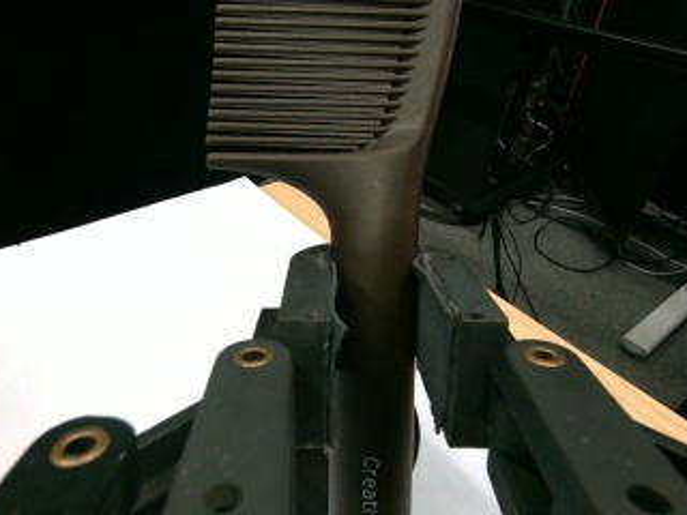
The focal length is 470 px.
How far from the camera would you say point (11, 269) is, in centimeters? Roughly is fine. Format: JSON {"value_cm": 41}
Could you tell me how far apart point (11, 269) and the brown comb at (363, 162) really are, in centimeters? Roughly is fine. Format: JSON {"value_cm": 44}
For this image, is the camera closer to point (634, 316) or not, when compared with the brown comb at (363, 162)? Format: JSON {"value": false}
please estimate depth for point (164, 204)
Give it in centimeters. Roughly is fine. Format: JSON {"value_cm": 50}
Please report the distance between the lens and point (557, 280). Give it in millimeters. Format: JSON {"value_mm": 1431}
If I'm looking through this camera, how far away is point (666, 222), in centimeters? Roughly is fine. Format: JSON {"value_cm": 164}
